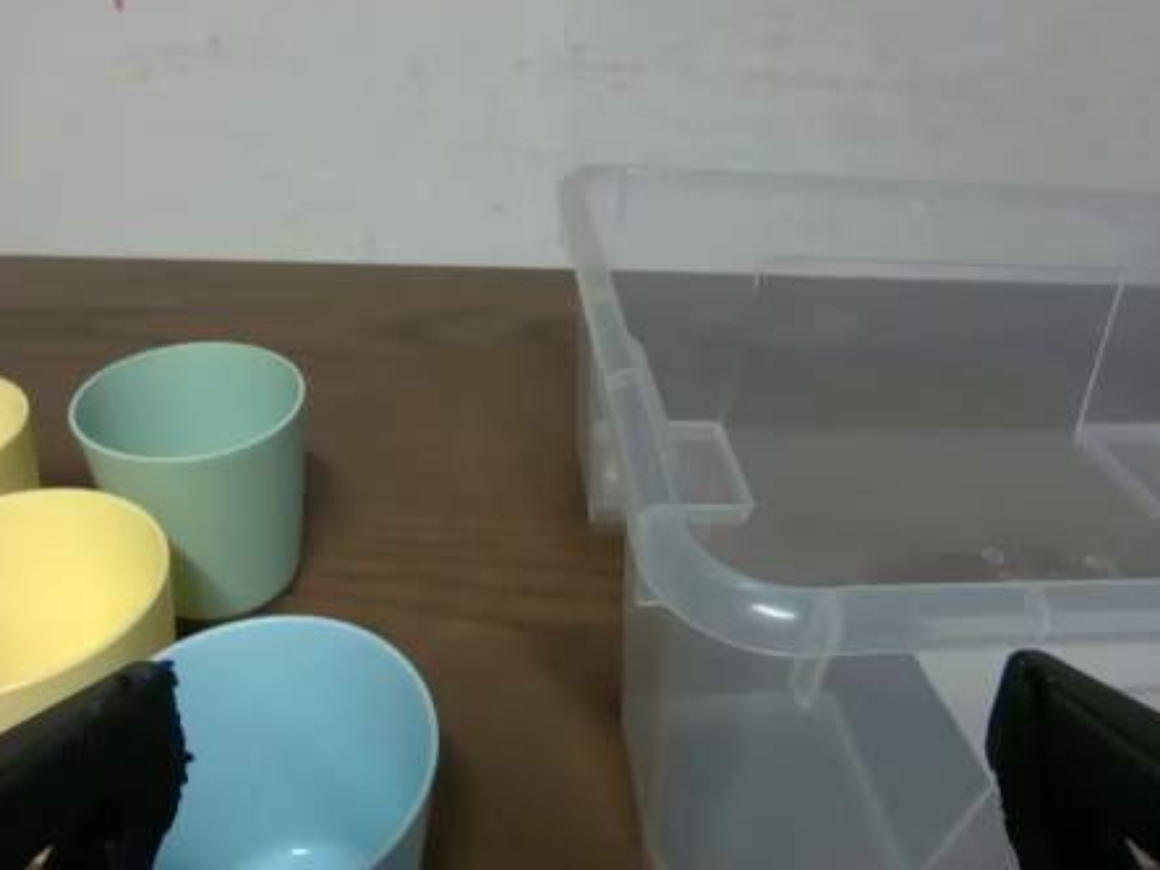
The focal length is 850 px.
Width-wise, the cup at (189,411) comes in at 0.067 m.
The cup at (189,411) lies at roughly 0.325 m from the camera.
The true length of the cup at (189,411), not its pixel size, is 0.099 m.
